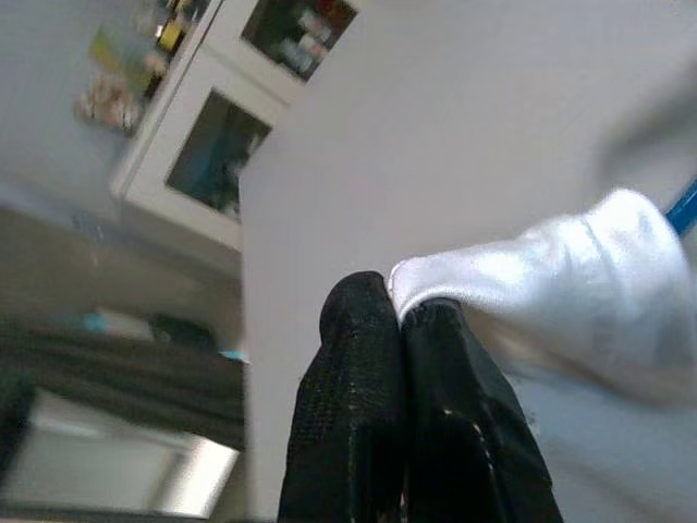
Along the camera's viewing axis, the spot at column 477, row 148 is 38 cm out.
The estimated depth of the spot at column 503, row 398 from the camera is 6 cm.
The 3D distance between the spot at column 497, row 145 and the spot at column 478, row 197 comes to 5 cm.
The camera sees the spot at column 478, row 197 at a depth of 35 cm.
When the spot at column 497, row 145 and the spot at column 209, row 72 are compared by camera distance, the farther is the spot at column 209, row 72.
